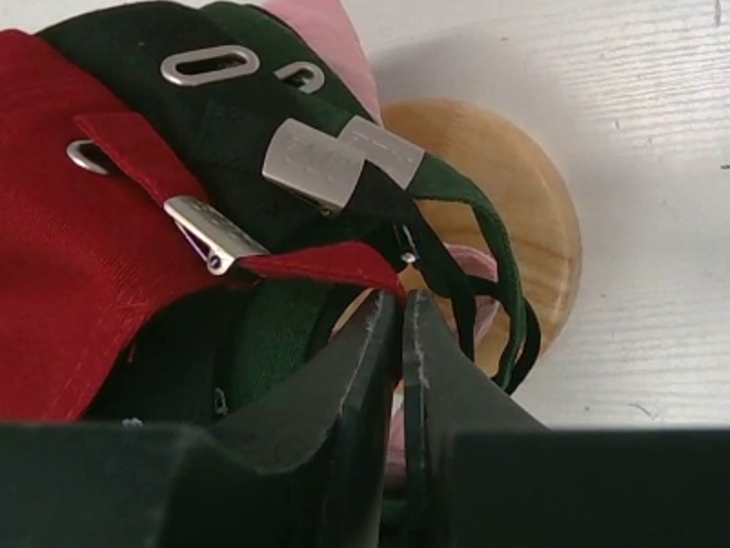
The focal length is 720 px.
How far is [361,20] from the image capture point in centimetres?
37.1

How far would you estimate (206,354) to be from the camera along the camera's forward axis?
0.523 feet

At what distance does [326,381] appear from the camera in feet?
0.314

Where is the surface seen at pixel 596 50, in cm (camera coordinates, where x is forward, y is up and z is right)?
(31.6, 10.4, 10.7)

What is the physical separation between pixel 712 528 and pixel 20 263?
0.151m

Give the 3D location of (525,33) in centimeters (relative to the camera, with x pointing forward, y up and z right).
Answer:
(33.0, 11.5, 7.7)

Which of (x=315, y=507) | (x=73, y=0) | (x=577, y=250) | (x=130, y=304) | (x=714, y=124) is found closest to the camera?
(x=315, y=507)

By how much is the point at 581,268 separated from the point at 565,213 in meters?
0.031

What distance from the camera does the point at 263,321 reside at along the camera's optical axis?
161 mm

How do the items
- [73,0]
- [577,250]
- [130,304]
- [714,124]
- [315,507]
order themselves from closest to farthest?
[315,507] → [130,304] → [714,124] → [577,250] → [73,0]

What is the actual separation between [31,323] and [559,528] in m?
0.149

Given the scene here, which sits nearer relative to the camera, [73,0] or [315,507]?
[315,507]

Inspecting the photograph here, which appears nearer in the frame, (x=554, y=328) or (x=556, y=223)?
(x=556, y=223)

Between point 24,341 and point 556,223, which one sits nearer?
point 24,341

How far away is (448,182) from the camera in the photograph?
18.5 cm

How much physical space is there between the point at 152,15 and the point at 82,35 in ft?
0.055

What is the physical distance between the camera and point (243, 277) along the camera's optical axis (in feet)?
0.508

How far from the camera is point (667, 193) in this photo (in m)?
0.313

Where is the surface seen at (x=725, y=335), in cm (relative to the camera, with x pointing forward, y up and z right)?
(31.3, -2.9, 16.4)

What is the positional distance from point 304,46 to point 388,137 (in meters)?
0.037

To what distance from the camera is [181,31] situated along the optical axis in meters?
0.175

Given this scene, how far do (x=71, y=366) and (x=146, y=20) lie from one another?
0.272 ft

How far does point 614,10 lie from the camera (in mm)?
308
